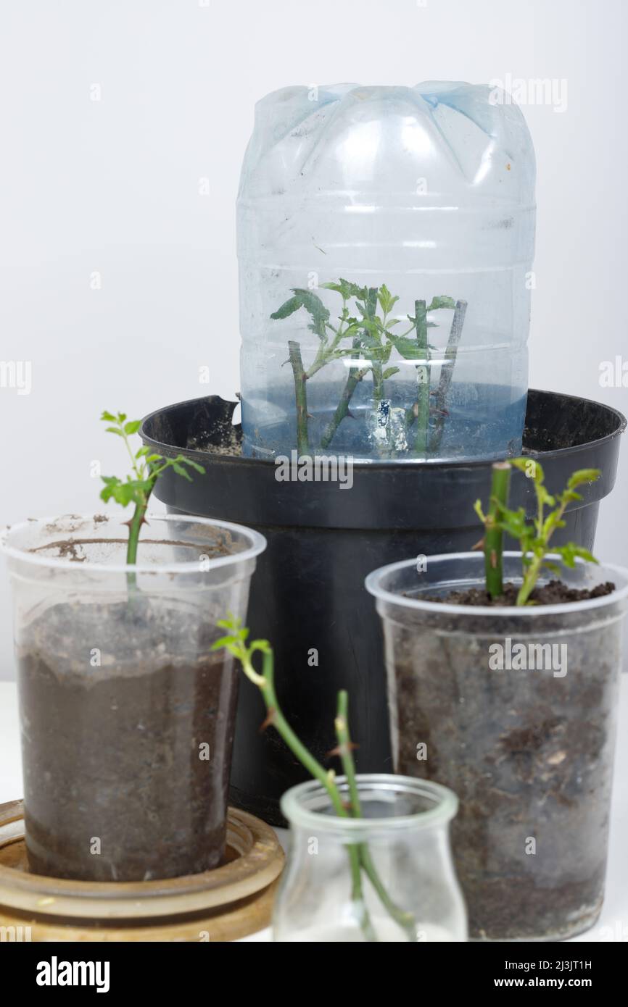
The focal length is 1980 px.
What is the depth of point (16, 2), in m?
1.158
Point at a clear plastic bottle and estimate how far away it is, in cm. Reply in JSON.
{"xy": [395, 270], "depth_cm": 98.5}
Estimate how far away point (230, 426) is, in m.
1.068
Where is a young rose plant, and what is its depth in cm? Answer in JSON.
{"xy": [317, 769], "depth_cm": 71.5}
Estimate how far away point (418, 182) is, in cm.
96.0
